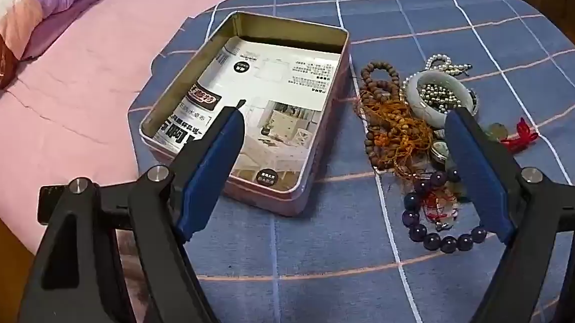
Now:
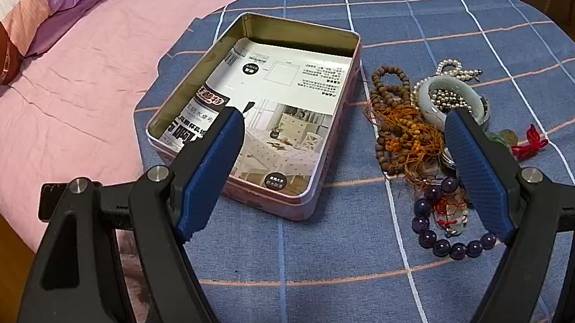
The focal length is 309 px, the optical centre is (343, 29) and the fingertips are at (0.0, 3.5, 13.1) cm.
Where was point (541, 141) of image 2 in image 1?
[531, 134]
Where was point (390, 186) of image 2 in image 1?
[380, 181]
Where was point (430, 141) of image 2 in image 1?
[419, 135]
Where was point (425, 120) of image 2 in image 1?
[414, 114]
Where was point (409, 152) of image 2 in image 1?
[398, 146]
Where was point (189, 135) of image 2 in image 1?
[182, 133]
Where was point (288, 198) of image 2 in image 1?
[279, 194]
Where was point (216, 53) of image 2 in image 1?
[207, 52]
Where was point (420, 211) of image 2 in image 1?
[410, 205]
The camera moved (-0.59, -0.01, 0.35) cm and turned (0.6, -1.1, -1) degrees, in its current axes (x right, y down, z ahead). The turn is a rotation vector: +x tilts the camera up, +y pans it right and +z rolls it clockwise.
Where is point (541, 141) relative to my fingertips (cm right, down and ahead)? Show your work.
Match in image 1: (531, 134)
Lens distortion: too large to triangulate
Depth by eye ≈ 24.9 cm
Right of the camera ≈ 20.0 cm
Down from the camera ≈ 11.3 cm
Offset = (right, down, depth) - fingertips = (20.0, 11.3, 24.9) - (0.0, 3.5, 13.1) = (20.0, 7.8, 11.8) cm
Would closing now pinch that exact spot? no
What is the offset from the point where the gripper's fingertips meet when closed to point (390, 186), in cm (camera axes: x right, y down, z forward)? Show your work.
Match in image 1: (380, 181)
Lens distortion: too large to triangulate
Depth by eye ≈ 24.0 cm
Right of the camera ≈ 4.1 cm
Down from the camera ≈ 13.7 cm
Offset = (right, down, depth) - fingertips = (4.1, 13.7, 24.0) - (0.0, 3.5, 13.1) = (4.1, 10.2, 10.9) cm
Would closing now pinch that exact spot? no
